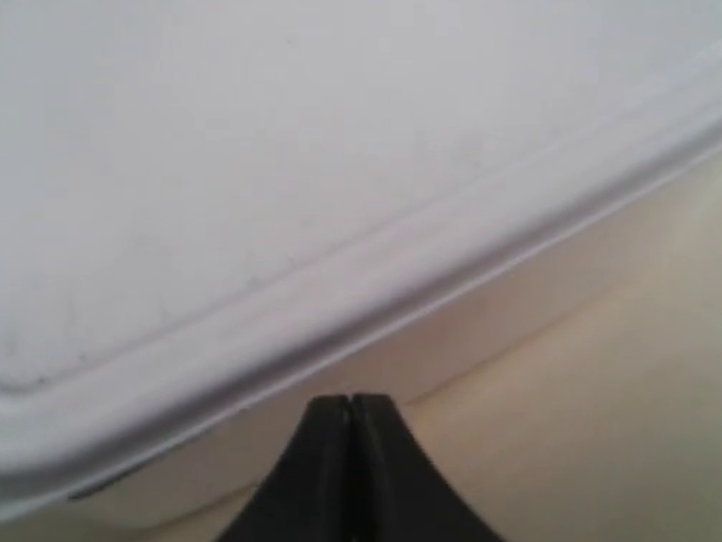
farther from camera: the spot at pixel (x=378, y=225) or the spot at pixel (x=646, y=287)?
The spot at pixel (x=646, y=287)
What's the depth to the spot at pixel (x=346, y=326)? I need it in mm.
106 mm
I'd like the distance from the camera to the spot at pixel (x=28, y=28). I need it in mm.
149 mm
